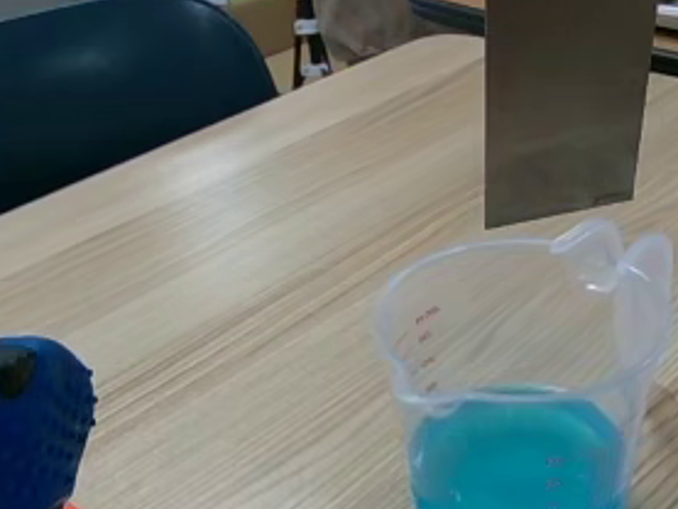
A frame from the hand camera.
<question>Say the depth of point x=329, y=263.
A: 0.930 meters
B: 0.513 meters
C: 0.156 meters
D: 0.283 meters</question>
<answer>B</answer>
<question>Can you measure point x=277, y=292 to point x=324, y=116?
A: 0.777 meters
B: 0.424 meters
C: 0.126 meters
D: 0.231 meters</question>
<answer>D</answer>
<question>closer one? point x=324, y=116 / point x=285, y=236
A: point x=285, y=236
B: point x=324, y=116</question>
<answer>A</answer>
<question>What's the distance from my viewpoint to point x=241, y=255?
A: 0.528 meters
B: 0.268 meters</question>
<answer>A</answer>
<question>What is the distance between point x=165, y=228 and point x=241, y=255, measured point to point?
A: 0.062 meters
B: 0.223 meters
C: 0.421 meters
D: 0.118 meters</question>
<answer>A</answer>
<question>Estimate depth: point x=277, y=292.
A: 0.490 meters
B: 1.564 meters
C: 0.876 meters
D: 2.793 meters</question>
<answer>A</answer>
<question>Estimate the camera's range to point x=165, y=228.
A: 0.298 meters
B: 0.565 meters
C: 0.157 meters
D: 0.082 meters</question>
<answer>B</answer>
<question>camera to point x=620, y=331 distance pls
A: 0.331 meters
B: 0.194 meters
C: 0.113 meters
D: 0.066 meters</question>
<answer>A</answer>
